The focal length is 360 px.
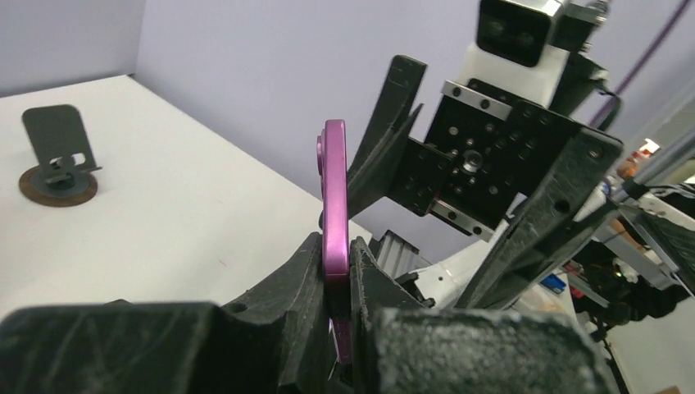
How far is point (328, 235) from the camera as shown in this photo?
111mm

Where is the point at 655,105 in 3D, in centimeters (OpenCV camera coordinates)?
(57.2, -18.0, 66.4)

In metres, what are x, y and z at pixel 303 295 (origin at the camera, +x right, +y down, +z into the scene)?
(-0.012, 0.023, 0.085)

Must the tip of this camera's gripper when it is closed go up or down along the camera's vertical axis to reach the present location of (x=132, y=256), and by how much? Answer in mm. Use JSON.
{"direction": "down", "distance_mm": 65}

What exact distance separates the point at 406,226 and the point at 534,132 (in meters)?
0.65

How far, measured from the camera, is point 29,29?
0.61 m

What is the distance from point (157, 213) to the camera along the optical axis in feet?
1.96

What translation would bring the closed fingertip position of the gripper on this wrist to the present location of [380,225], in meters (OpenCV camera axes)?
(0.074, 0.043, 0.718)

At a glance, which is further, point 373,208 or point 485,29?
point 373,208

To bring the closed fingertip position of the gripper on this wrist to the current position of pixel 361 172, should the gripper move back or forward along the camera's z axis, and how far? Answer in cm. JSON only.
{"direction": "forward", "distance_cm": 6.6}

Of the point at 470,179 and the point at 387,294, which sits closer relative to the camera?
the point at 387,294

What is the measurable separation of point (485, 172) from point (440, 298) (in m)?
0.32

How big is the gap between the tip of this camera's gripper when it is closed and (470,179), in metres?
0.13

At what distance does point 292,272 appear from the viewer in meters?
0.10

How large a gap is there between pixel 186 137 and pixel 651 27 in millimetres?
913

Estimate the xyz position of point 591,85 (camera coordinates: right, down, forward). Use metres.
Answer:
(0.167, -0.080, 0.245)

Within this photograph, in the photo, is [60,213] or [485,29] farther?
[60,213]

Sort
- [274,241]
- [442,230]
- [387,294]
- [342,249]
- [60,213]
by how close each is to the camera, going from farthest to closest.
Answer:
1. [442,230]
2. [274,241]
3. [60,213]
4. [342,249]
5. [387,294]

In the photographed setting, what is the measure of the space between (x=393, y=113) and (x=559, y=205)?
108mm

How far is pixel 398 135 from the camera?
0.23 metres

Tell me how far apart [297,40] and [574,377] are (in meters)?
0.79

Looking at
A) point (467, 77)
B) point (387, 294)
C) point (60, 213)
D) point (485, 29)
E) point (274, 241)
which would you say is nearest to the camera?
point (387, 294)

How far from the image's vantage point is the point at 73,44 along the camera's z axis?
2.267 ft

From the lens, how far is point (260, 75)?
78.5 cm

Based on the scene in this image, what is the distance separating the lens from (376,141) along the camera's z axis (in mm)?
223

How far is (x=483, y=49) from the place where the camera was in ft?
0.72

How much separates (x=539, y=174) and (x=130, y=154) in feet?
2.29
